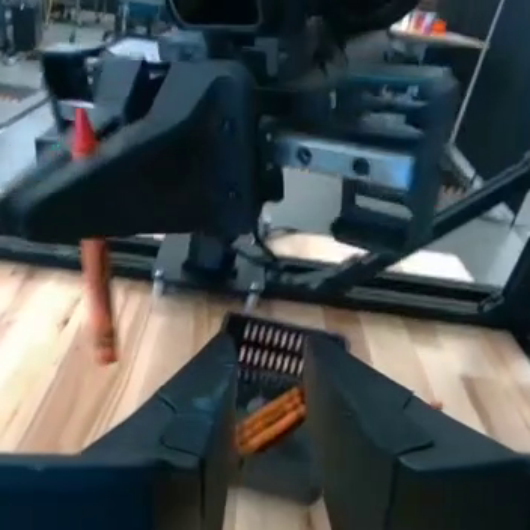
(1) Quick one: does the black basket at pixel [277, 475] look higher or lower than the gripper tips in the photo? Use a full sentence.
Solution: In the photo, the black basket at pixel [277, 475] appears lower than the gripper tips.
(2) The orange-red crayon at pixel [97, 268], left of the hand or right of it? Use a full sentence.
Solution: The orange-red crayon at pixel [97, 268] lies to the gripper's left.
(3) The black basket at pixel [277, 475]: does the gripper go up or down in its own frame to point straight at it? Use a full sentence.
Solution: In the gripper frame, the vertical direction toward the black basket at pixel [277, 475] is down.
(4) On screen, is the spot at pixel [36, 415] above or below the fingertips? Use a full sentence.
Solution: In the photo, the spot at pixel [36, 415] is below the fingertips.
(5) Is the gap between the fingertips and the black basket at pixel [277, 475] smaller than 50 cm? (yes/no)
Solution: yes
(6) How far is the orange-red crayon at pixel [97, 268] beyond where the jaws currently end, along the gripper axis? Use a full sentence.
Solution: The gripper's remaining advance to be level with the orange-red crayon at pixel [97, 268] is 62 mm.
